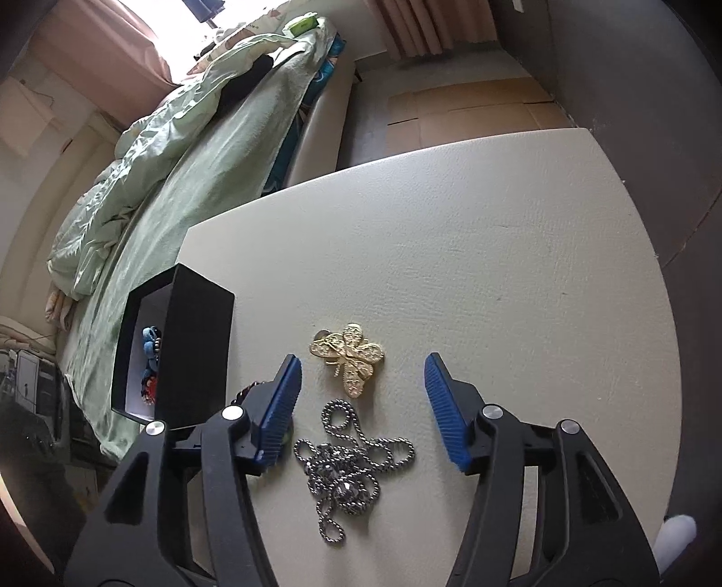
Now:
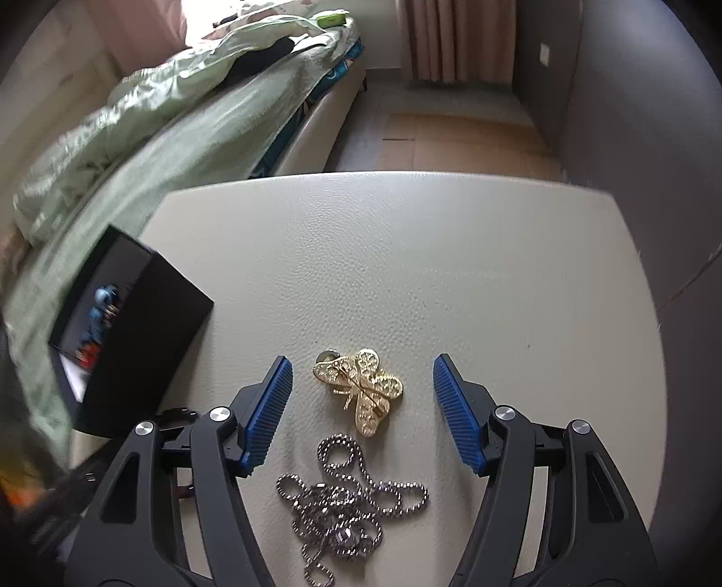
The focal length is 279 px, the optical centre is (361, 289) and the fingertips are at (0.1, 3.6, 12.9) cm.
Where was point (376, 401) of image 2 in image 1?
[359, 366]
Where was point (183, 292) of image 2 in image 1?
[209, 290]
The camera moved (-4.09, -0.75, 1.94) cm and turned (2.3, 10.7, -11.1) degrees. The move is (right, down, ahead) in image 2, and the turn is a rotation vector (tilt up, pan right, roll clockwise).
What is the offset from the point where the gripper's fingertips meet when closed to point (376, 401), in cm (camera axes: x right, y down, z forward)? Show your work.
Match in image 1: (359, 366)
Lens distortion: small
With the camera's turn undone = (359, 366) rotated by (-2.3, -10.7, 11.1) degrees = (290, 373)
Parallax in x = 290 - 376 = -86 px
Pixels from centre = 290 - 361 = -71 px
Depth = (focal length * move right - pixels from centre * move ahead) / parallax = (279 * (-4.09) - (-71) * 1.94) / (-86) = (-1141.11 - (-137.74)) / (-86) = -1003.37 / (-86) = 11.7 cm
Right of the camera ~ 0.7 cm
Down from the camera ~ 4.9 cm
From the fingertips = (right, down, depth) - fingertips = (0.7, 4.9, 11.7) - (0.1, 3.6, 12.9) = (0.6, 1.3, -1.2) cm
Would the fingertips close on that exact spot? yes
